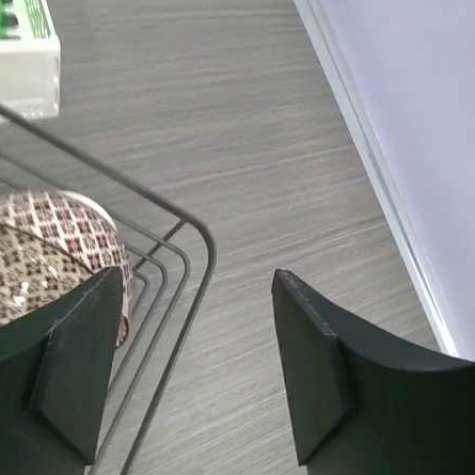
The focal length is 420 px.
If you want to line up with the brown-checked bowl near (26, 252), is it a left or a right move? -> In this image, the brown-checked bowl near (26, 252) sits on the gripper's left.
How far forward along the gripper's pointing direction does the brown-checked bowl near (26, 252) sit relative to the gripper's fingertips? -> Depth-wise, along the approach, the brown-checked bowl near (26, 252) lies in front of the fingers by 8.1 centimetres.
